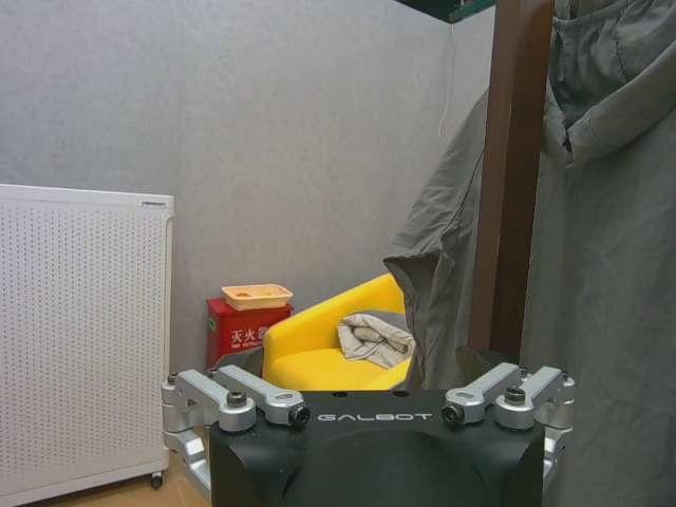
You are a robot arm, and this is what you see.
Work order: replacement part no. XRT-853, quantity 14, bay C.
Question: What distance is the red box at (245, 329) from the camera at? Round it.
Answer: 6 ft

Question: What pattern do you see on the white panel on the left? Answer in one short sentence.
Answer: It is covered in rows of small holes.

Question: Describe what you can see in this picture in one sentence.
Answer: Behind a black gripper with silver linkages, there is a yellow armchair with a folded beige cloth on it, a red box with an orange tray on top, a white perforated panel, and grey fabric hanging by a brown post.

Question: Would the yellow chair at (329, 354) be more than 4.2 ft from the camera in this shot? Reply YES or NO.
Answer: YES

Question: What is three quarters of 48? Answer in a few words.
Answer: It is 36.

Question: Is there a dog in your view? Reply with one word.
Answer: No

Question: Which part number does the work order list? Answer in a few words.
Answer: XRT-853

